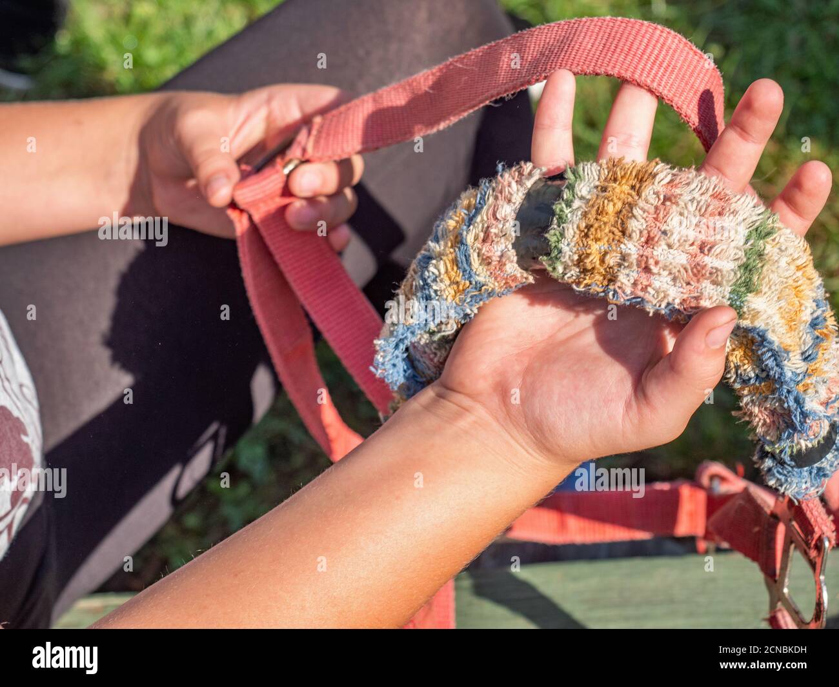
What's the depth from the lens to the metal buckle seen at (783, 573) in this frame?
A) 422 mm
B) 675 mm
A
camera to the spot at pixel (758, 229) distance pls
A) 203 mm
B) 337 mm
B
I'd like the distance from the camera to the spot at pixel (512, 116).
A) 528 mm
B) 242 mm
A
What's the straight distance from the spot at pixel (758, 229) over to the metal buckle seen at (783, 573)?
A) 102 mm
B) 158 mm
B
